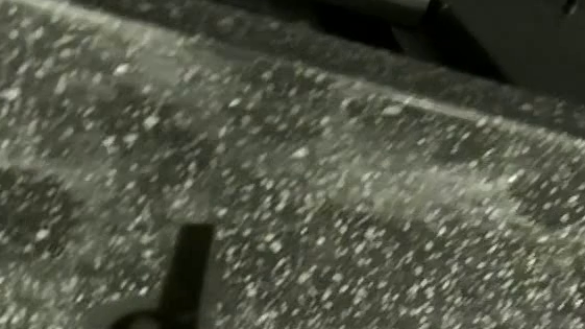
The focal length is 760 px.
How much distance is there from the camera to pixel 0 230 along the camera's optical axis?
0.808 ft

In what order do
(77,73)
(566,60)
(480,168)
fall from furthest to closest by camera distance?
(566,60) → (480,168) → (77,73)

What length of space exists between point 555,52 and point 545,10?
7.9 centimetres

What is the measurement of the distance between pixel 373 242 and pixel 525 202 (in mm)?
53

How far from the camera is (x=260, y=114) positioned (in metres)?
0.234

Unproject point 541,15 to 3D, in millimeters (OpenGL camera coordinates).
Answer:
(143, 86, -439)

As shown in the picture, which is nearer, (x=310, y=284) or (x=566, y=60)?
(x=310, y=284)

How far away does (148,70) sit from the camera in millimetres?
222

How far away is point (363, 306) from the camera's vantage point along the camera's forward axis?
28.0cm

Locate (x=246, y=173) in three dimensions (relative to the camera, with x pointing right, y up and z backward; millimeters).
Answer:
(-15, -3, -245)

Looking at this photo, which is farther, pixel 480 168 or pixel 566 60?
pixel 566 60

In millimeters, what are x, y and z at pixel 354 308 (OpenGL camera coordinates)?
(22, -52, -280)

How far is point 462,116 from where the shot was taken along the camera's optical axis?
9.56 inches

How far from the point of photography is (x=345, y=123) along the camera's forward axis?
23.9 centimetres

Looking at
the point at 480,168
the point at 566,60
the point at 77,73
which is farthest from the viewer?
the point at 566,60

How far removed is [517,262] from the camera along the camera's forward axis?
0.277 metres

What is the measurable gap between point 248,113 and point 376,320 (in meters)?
0.100

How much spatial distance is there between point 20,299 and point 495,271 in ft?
0.550

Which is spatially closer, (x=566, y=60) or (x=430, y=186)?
(x=430, y=186)

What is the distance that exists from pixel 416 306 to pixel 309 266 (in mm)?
45

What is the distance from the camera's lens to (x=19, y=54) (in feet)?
0.707

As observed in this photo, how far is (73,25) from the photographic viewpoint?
21.3cm

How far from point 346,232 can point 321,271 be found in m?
0.019
